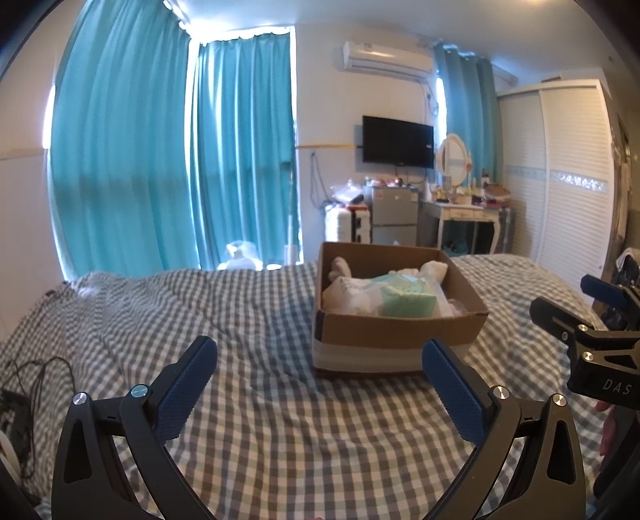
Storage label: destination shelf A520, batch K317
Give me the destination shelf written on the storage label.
The destination shelf is A520.

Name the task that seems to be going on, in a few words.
Packing or unpacking a box

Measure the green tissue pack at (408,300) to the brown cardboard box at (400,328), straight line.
Approx. 0.060 metres.

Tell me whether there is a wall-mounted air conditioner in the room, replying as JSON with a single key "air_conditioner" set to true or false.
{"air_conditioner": true}

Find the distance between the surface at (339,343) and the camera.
Approx. 0.234 metres.

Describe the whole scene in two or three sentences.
A gripper with dark jaws faces an open cardboard box of mixed items on a bed with a checked cover. Behind the bed are teal curtains, a wall-mounted TV, an air conditioner, a small fridge and a dressing table with an oval mirror. A white wardrobe stands on the right, and part of another gripper shows at the right edge.

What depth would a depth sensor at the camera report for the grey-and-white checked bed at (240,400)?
Approx. 0.233 metres.

